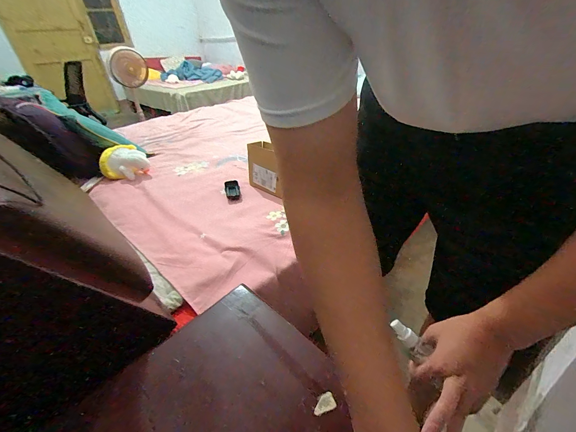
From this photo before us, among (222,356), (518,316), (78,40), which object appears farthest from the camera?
(78,40)

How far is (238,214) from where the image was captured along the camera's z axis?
0.865 meters

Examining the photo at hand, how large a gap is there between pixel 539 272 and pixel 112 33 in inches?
112.14

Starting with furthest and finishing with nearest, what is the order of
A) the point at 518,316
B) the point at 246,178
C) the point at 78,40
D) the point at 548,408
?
the point at 78,40
the point at 246,178
the point at 548,408
the point at 518,316

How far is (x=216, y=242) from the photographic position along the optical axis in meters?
0.754

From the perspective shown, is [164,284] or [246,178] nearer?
[164,284]

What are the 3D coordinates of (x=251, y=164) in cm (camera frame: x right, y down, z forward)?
(-13.0, -18.2, 96.1)

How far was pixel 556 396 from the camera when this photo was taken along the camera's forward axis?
512 mm

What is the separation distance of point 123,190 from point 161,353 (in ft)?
2.279

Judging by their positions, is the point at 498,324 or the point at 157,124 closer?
the point at 498,324

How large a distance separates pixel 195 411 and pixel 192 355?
0.071 metres

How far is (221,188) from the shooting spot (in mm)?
987

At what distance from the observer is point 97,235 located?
59.6 centimetres

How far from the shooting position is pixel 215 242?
2.473 ft

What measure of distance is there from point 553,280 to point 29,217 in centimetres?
68.8

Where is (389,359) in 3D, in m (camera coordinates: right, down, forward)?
(0.130, 0.183, 0.350)

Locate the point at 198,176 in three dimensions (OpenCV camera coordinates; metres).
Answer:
(-0.351, -0.155, 1.071)

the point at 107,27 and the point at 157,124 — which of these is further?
the point at 107,27

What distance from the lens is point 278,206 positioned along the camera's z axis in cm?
88.7

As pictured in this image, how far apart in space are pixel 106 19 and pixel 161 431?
2.729 m

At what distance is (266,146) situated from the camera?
3.323 ft

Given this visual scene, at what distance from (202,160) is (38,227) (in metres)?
0.765

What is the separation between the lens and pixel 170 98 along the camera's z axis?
93.39 inches
